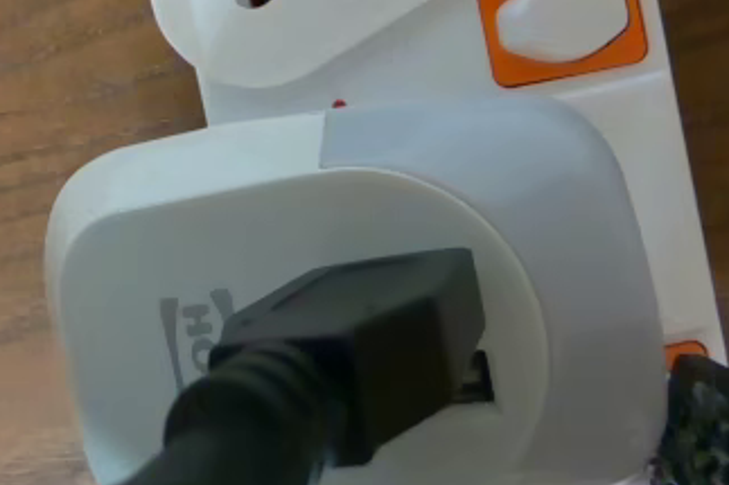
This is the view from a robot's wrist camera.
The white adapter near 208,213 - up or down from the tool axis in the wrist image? up
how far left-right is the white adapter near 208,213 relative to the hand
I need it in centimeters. left 0.7
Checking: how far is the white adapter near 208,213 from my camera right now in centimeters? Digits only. 7.7
